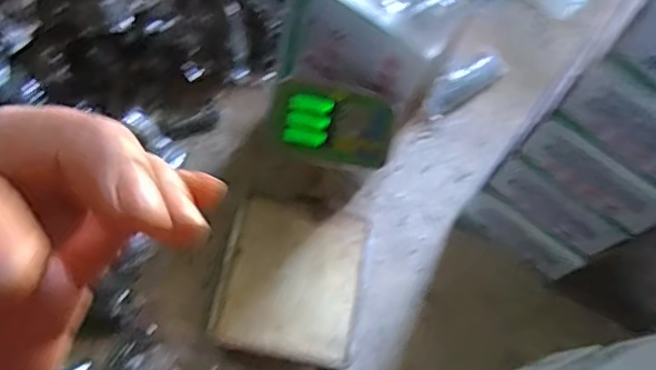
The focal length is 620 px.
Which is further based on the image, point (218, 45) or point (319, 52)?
point (218, 45)

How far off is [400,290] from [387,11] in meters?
0.689

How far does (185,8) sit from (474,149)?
0.801 m

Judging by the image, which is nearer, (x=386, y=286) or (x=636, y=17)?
(x=636, y=17)

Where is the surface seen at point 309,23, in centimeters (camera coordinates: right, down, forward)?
(-3.6, -30.9, 118.1)

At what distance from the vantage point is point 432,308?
56.45 inches

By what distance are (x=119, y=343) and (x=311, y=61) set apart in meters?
0.695

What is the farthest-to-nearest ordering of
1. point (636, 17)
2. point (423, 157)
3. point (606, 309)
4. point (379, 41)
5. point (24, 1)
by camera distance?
1. point (423, 157)
2. point (606, 309)
3. point (24, 1)
4. point (379, 41)
5. point (636, 17)

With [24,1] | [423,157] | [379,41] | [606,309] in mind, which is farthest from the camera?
[423,157]

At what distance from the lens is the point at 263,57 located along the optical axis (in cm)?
155.3

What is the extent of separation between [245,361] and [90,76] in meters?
0.745

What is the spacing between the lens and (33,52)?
131.2cm

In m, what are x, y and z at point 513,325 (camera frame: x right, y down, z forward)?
(0.416, 0.312, 1.408)

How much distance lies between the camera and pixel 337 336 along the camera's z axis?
1.302m

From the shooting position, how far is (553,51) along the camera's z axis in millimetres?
1809

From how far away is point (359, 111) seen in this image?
119.8cm

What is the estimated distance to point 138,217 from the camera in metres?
0.118

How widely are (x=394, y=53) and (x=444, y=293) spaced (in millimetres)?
603

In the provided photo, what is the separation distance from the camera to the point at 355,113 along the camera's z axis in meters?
1.200

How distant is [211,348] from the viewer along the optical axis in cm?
128.8

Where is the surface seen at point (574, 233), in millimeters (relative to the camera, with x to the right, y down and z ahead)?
(506, 99, 1281)

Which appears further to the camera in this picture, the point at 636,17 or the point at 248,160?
the point at 248,160

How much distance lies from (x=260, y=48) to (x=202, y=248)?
51.6 cm
